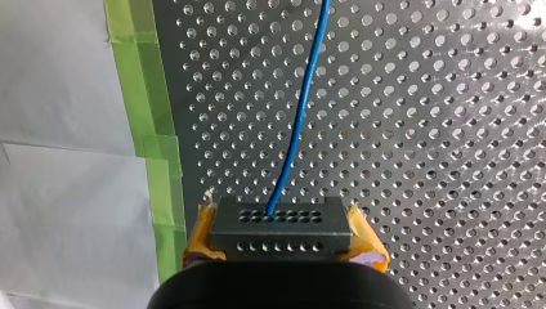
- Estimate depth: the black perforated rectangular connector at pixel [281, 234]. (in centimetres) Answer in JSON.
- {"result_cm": 11.3}
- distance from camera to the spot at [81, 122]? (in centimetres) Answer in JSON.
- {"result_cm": 42.5}
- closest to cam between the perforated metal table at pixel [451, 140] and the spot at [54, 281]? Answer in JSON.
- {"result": "perforated metal table at pixel [451, 140]"}
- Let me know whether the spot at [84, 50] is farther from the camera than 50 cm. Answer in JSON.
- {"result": false}
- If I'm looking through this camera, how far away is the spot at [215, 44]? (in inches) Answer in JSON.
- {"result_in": 14.3}
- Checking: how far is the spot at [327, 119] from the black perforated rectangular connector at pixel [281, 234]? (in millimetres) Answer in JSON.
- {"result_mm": 266}
